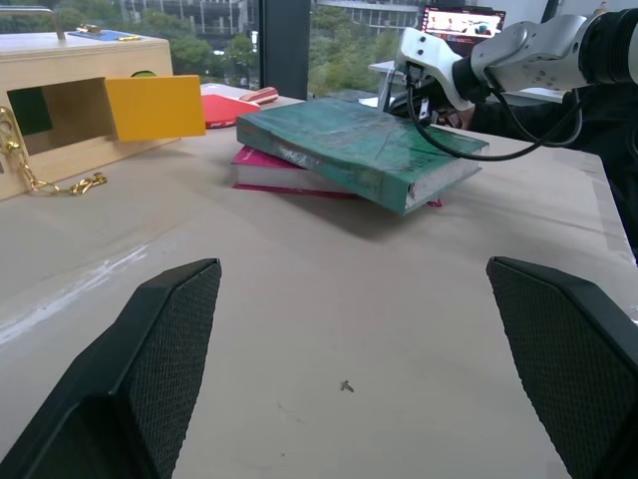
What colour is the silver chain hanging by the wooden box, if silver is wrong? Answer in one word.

Gold

how far is the point at [449, 421] from the pink book near [283, 176] in real life
[cm] A rough figure will do. Just the number.

29

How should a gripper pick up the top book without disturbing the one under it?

Grip its overhanging corner and lift gently.

Is the pink book near [283, 176] farther from the camera than the point at [267, 440]? Answer yes or no.

Yes.

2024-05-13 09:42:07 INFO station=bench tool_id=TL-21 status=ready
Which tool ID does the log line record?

The log line records the tool ID TL-21.

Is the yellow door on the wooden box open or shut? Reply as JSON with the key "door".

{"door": "open"}

How far does the point at [457, 195] lie from the point of view of this shot? [cm] A rough figure will do. Just the number.

44

